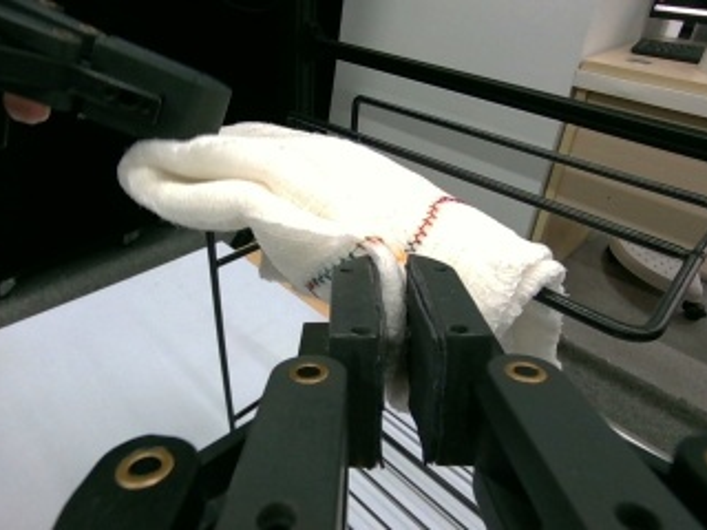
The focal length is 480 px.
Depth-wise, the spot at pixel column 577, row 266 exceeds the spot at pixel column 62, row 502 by 1492 millimeters.
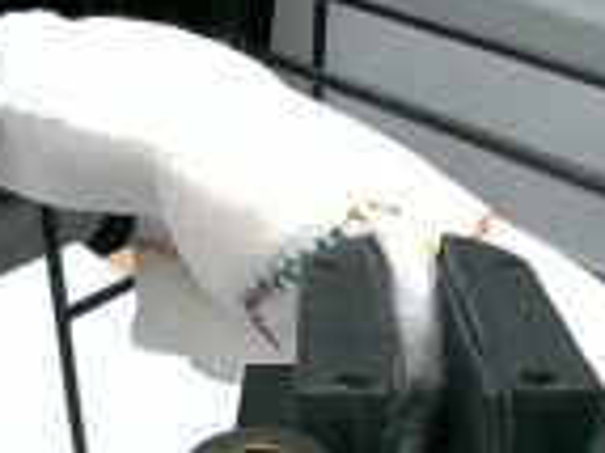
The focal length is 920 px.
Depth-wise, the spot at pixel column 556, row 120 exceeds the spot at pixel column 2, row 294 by 918 millimeters.
